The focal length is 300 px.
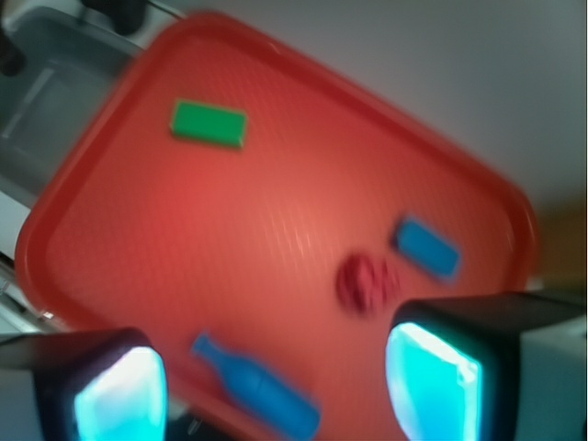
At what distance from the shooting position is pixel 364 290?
0.240 metres

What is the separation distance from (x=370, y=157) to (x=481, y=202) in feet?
0.382

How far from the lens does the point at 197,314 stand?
0.788 feet

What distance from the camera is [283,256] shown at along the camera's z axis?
25.4 centimetres

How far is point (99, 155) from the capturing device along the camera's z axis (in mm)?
253

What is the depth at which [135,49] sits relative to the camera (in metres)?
0.278

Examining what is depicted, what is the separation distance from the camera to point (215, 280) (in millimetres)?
246

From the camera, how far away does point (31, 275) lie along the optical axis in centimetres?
22.2

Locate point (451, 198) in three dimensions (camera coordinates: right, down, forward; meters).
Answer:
(0.160, -0.024, 0.276)

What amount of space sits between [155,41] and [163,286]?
8.65 inches

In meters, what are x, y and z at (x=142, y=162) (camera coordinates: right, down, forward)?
(-0.117, -0.054, 0.257)

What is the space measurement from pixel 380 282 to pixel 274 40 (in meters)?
0.237

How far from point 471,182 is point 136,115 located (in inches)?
12.42

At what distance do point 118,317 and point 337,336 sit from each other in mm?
177

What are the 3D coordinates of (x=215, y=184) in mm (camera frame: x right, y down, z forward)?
(-54, -35, 259)

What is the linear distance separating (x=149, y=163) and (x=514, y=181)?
336mm

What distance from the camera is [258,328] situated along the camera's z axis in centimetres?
24.3

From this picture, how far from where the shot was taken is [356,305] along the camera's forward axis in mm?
250
